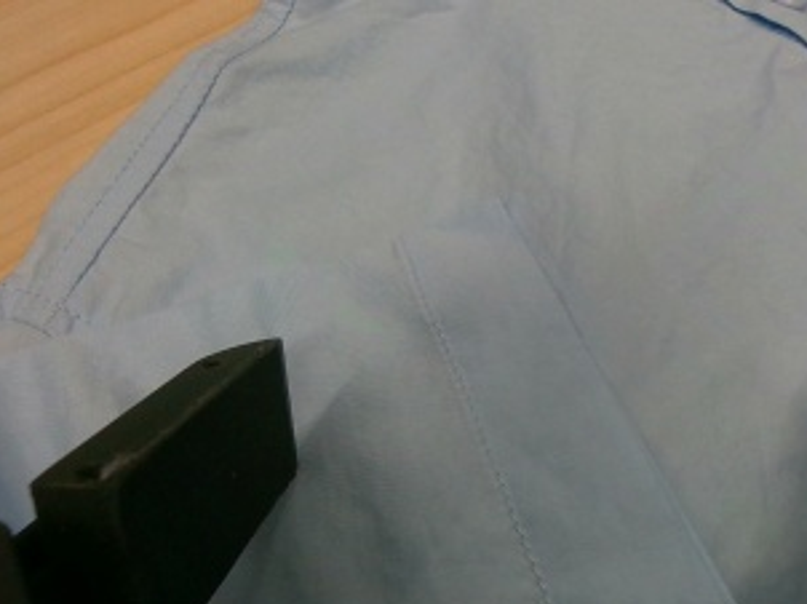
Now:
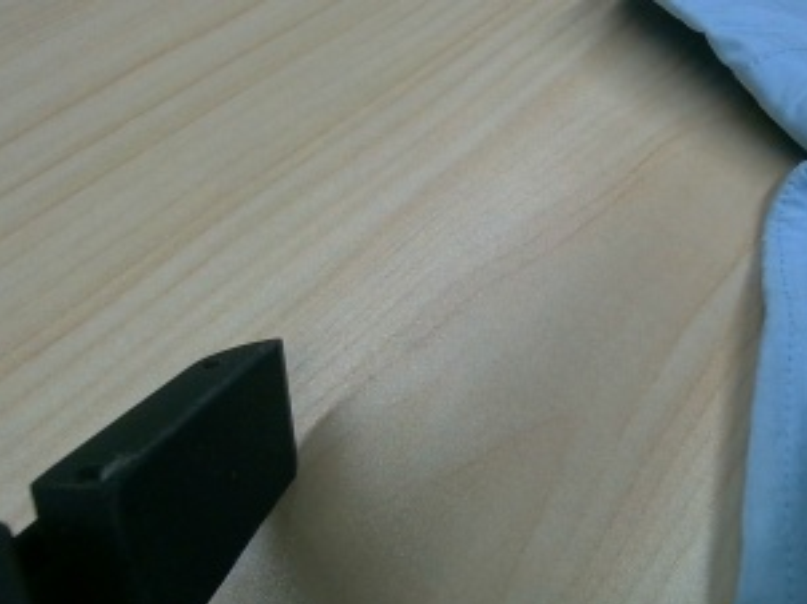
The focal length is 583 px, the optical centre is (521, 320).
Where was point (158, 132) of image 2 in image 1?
[51, 137]
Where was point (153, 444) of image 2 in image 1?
on the gripper
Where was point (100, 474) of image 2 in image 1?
on the gripper
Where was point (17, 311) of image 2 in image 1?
out of view
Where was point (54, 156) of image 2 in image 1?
out of view
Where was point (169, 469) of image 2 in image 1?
on the gripper
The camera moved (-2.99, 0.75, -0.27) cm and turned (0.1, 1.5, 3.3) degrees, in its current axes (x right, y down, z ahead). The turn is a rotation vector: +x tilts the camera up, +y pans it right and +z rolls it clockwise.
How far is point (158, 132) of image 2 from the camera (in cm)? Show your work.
In image 1: (51, 137)
Lens distortion: small
Without the rotation = (51, 137) rotated by (-0.1, -1.5, -3.3) degrees = (15, 162)
Parallax in x = 15 - 158 = -143 px
Pixels from centre = 15 - 521 = -506 px
Depth = (focal length × move right - pixels from centre × move ahead) / parallax = (583 × (-2.99) - (-506) × (-0.27)) / (-143) = (-1743.17 - 136.62) / (-143) = -1879.79 / (-143) = 13.1 cm
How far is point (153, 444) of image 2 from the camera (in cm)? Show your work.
In image 1: it moves with the camera, so can't triangulate
Depth ≈ 5.8 cm
